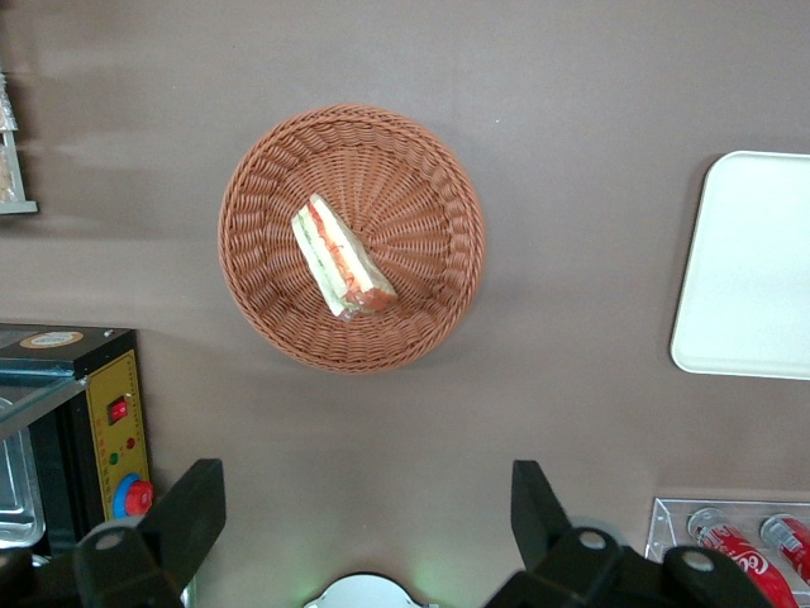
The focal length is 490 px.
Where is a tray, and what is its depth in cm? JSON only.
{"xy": [753, 266], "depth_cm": 58.0}
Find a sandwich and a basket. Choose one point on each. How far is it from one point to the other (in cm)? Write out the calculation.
Sandwich: pixel (342, 260), depth ≈ 49.8 cm
Basket: pixel (261, 190), depth ≈ 55.1 cm
Offset in the image plane ≈ 12.9 cm
Depth offset = 55.1 − 49.8 = 5.3 cm
Straight-line distance = √(offset in the image plane² + depth offset²) = √(12.9² + 5.3²) = 13.9 cm
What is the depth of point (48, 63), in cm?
54.9
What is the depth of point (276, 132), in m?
0.510
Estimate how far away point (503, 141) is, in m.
0.555
